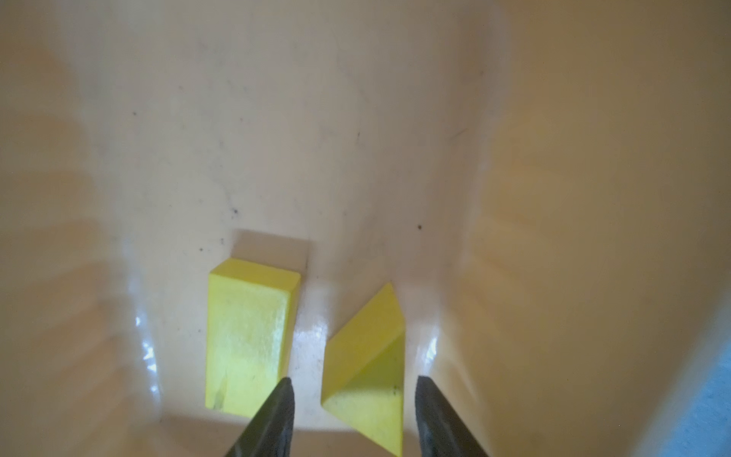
Robot self-check: advance 2 centimetres in gripper direction; still short of the yellow bar at <244, 336>? Answer: no
Need to align with the yellow bar at <244, 336>: what's my horizontal and vertical correction? Roughly is fine. Answer: 4 centimetres to the left, then 2 centimetres up
In the wrist cam, what up/down offset separates the end effector's pointing axis from the yellow wedge at <368, 357>? Roughly is fine. Answer: 2 centimetres up
